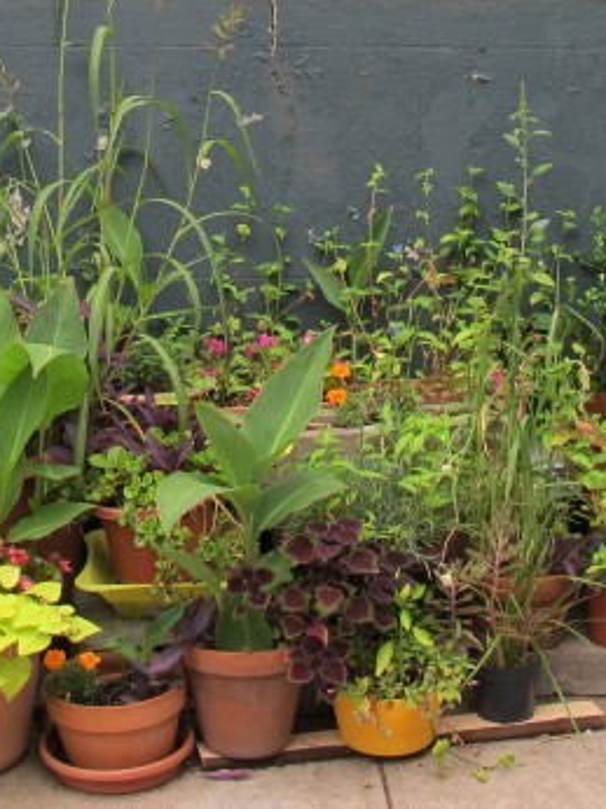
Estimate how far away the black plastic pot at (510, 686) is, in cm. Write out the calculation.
Opposite edges: (506, 665), (506, 723)
Physical size ≈ 15.1 cm
Size in the image = 723 - 665 = 58 px
Focal length ≈ 1500 px
Depth = focal length × physical size / size in the image = 1500 × 15.1 / 58 = 390.5 cm
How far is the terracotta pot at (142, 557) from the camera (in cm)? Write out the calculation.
Opposite edges: (94, 514), (215, 509)
Physical size ≈ 33.6 cm
Size in the image = √((215 - 94)² + (514 - 509)²) = 121 px
Depth = focal length × physical size / size in the image = 1500 × 33.6 / 121 = 416.5 cm
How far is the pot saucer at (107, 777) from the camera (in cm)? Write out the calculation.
Opposite edges: (38, 753), (193, 753)
Physical size ≈ 38.8 cm
Size in the image = 193 - 38 = 155 px
Depth = focal length × physical size / size in the image = 1500 × 38.8 / 155 = 375.5 cm
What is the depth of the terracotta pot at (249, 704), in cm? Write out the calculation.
Opposite edges: (191, 695), (299, 695)
Physical size ≈ 27.3 cm
Size in the image = 299 - 191 = 108 px
Depth = focal length × physical size / size in the image = 1500 × 27.3 / 108 = 379.2 cm
